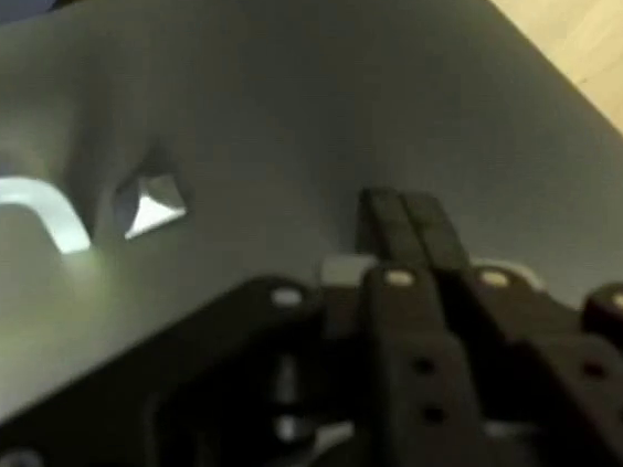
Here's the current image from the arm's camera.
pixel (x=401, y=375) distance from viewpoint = 10.0 cm
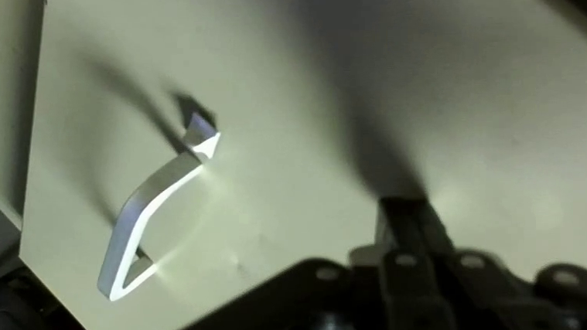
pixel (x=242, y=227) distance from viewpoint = 22.8 cm
